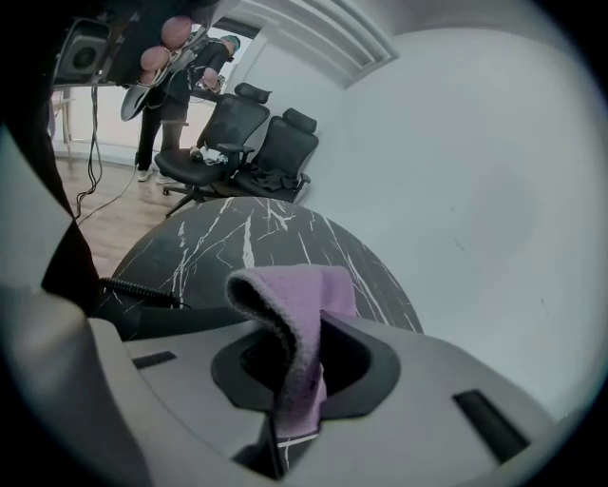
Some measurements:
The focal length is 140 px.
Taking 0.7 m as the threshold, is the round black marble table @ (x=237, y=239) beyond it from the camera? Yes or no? no
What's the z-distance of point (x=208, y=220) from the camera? roughly 0.265 m
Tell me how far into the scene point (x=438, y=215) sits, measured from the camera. roughly 0.457 m
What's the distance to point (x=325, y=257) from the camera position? roughly 0.389 m
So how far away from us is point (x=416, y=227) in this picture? roughly 0.527 m
